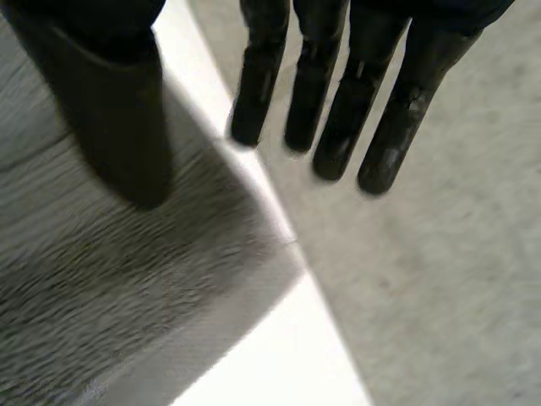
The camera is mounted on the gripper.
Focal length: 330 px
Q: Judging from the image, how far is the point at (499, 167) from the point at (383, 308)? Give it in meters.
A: About 0.274 meters
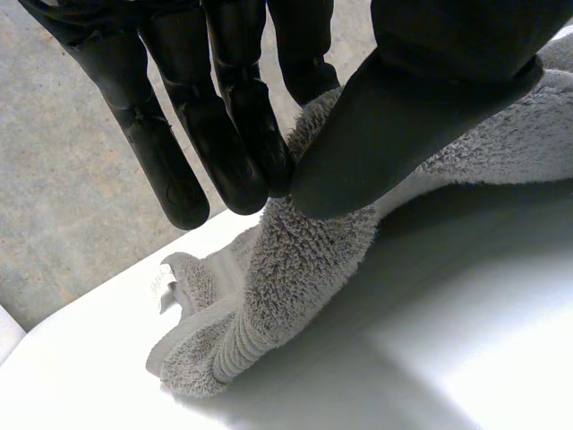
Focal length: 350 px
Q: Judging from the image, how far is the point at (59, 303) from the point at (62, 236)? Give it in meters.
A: About 0.126 meters
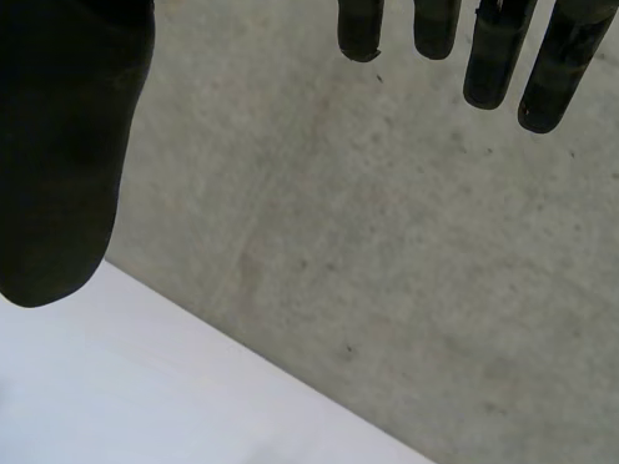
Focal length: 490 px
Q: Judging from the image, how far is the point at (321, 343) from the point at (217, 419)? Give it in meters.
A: About 0.196 meters
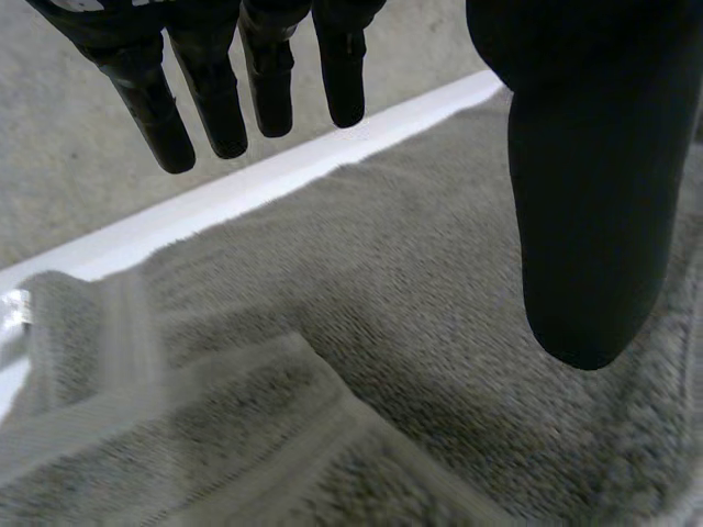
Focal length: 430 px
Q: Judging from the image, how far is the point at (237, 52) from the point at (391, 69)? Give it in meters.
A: About 0.270 meters
